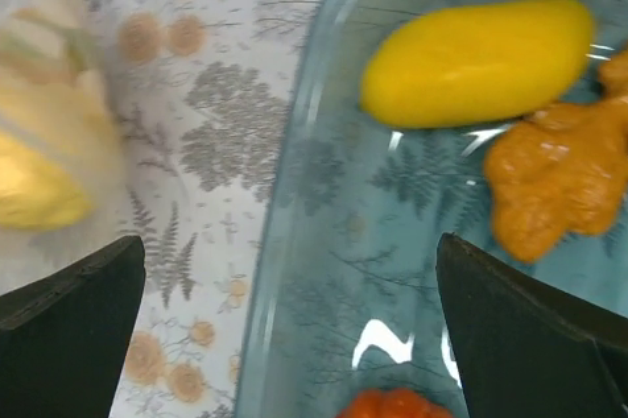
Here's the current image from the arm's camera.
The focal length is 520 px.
narrower than 11cm, the yellow fruit near (x=474, y=63)? Format: JSON
Answer:
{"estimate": true}
Figure out the length of the yellow fruit near (x=474, y=63). Measure in cm. Format: JSON
Answer:
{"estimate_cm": 11.0}
What is the distance between the camera and the orange ginger-like food near (x=560, y=173)? Measure in cm. Format: JSON
Answer:
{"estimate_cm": 25.8}
